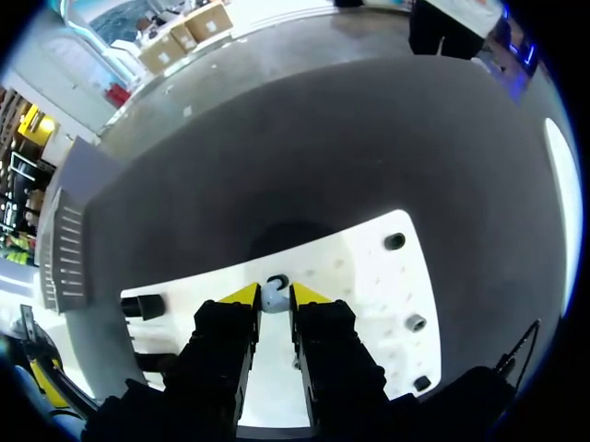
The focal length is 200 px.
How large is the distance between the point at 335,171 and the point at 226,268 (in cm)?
10.9

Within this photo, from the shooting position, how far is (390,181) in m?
0.128

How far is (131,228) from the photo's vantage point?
0.606ft

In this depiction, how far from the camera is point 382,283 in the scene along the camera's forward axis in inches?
4.22

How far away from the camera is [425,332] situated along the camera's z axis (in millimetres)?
88

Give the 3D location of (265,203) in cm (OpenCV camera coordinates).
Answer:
(-1.3, -0.8, 14.8)

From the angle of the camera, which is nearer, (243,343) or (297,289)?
(243,343)

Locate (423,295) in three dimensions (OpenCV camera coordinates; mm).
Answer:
(93, 53, 96)

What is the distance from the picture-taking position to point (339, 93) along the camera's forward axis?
0.161 meters

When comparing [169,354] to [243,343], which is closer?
[243,343]

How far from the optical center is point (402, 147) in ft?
0.432

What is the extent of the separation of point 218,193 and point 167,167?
9.2 centimetres

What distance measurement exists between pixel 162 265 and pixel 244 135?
0.487ft

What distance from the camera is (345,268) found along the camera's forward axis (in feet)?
0.382

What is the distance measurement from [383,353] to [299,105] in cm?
21.8

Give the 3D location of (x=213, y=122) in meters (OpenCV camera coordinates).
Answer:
(-0.079, -0.104, 0.192)

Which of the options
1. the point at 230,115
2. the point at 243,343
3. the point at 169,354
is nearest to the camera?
the point at 243,343

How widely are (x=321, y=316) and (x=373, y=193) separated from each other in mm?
93

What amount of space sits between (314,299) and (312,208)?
0.067 metres

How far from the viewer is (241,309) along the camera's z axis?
82mm

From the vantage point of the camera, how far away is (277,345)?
112 mm

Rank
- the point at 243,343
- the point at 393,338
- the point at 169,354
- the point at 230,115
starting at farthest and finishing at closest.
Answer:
the point at 230,115, the point at 169,354, the point at 393,338, the point at 243,343

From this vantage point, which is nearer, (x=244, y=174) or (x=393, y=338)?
(x=393, y=338)
